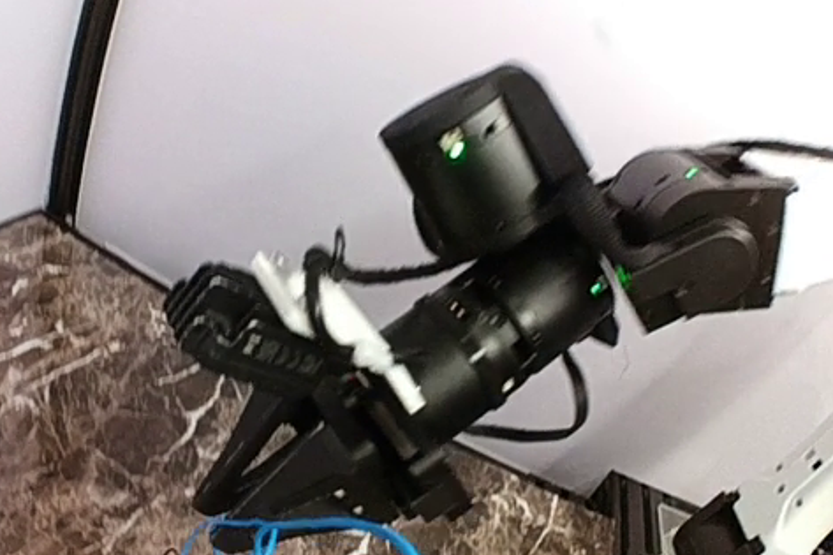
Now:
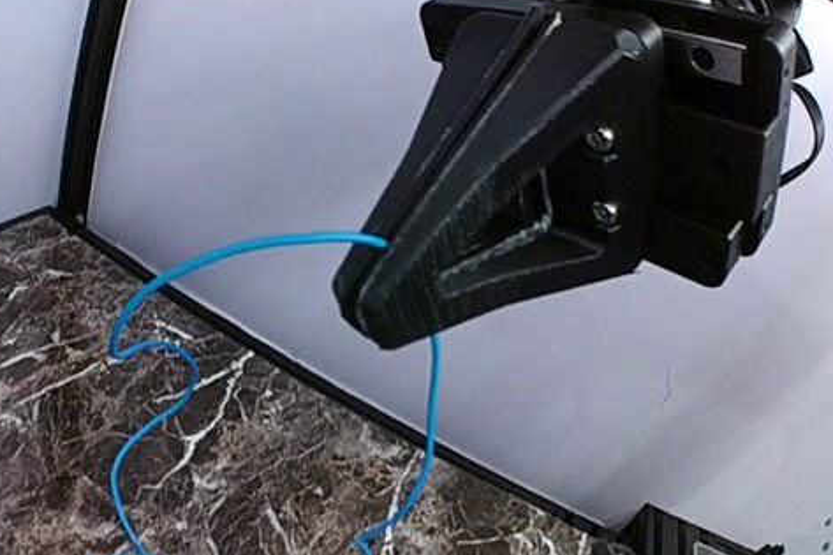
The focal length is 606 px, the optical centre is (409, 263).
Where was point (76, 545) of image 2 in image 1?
[94, 512]
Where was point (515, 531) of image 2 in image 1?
[491, 493]
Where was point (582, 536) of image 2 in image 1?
[553, 498]
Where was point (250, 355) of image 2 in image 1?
hidden
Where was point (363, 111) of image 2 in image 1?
[342, 114]
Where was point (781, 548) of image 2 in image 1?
[736, 494]
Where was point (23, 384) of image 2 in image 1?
[33, 370]
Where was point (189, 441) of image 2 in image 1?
[191, 417]
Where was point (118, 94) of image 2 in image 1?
[107, 100]
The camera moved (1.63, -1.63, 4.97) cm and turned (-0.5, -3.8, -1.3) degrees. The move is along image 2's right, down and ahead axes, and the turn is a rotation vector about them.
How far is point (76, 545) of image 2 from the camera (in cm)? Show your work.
Match in image 1: (94, 512)
Lens distortion: too large to triangulate
Estimated depth ≈ 31.0 cm
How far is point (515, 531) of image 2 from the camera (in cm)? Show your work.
Match in image 1: (491, 493)
Lens distortion: too large to triangulate
Estimated depth ≈ 46.3 cm
